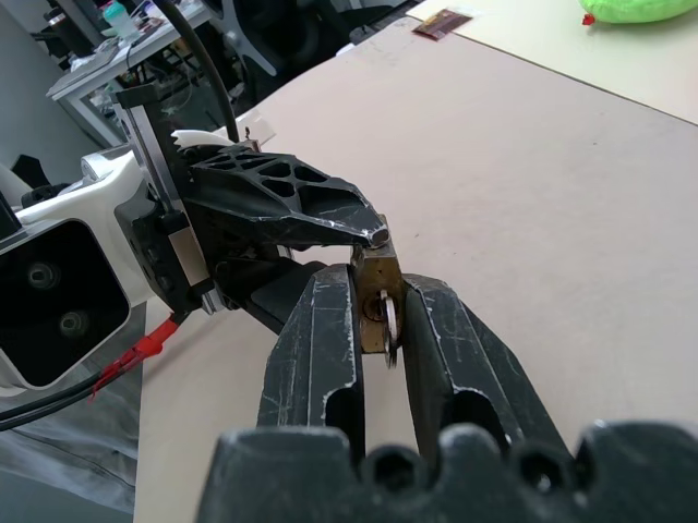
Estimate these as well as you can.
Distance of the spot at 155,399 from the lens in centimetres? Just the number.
28.3
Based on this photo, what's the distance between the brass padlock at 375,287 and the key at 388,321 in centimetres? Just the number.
0.8
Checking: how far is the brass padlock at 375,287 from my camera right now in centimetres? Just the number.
9.4
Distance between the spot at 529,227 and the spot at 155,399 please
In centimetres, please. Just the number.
25.9
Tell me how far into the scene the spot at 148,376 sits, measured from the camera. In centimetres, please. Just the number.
30.0
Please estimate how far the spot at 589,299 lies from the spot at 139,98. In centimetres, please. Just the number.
20.7
